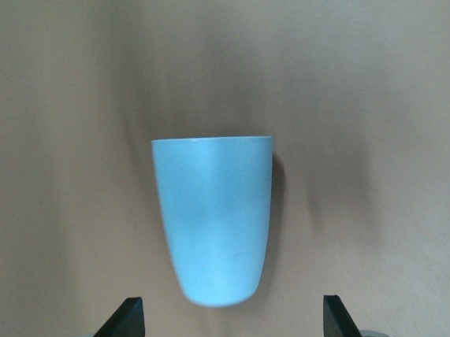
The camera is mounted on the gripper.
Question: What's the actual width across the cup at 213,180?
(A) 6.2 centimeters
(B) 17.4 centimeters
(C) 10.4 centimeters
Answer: A

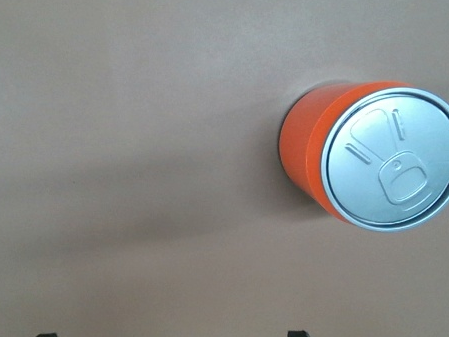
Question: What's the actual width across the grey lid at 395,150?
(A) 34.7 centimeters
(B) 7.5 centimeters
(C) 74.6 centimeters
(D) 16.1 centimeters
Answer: D

